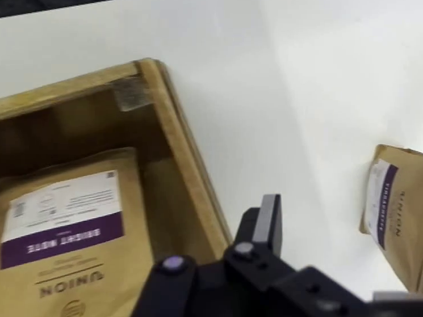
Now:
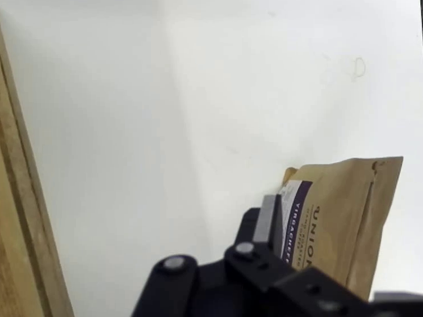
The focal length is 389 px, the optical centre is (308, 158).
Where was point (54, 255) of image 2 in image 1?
[226, 224]
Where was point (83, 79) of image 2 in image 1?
[225, 103]
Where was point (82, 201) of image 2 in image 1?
[236, 187]
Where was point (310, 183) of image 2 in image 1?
[396, 168]
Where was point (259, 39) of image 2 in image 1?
[347, 43]
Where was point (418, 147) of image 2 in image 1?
out of view
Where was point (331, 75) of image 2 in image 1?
[412, 60]
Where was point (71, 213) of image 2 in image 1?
[231, 195]
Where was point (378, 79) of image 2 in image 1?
out of view
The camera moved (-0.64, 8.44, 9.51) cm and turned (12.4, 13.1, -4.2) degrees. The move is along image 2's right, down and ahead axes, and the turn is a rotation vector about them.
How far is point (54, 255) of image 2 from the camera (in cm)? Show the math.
In image 1: (226, 224)
Lens distortion: small
With the camera's turn undone = (226, 224) rotated by (-12.4, -13.1, 4.2) degrees = (108, 315)
Disparity in y = 315 - 255 = 60 px
Pixels from centre = 315 - 158 = 157 px
Depth = (focal length * move down - pixels from centre * move ahead) / disparity = (389 * 8.44 - 157 * 9.51) / 60 = (3283.16 - 1493.07) / 60 = 1790.09 / 60 = 29.8 cm
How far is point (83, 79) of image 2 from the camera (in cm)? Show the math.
In image 1: (225, 103)
Lens distortion: small
With the camera's turn undone = (225, 103) rotated by (-12.4, -13.1, 4.2) degrees = (128, 177)
Disparity in y = 177 - 79 = 98 px
Pixels from centre = 177 - 158 = 19 px
Depth = (focal length * move down - pixels from centre * move ahead) / disparity = (389 * 8.44 - 19 * 9.51) / 98 = (3283.16 - 180.69) / 98 = 3102.47 / 98 = 31.7 cm
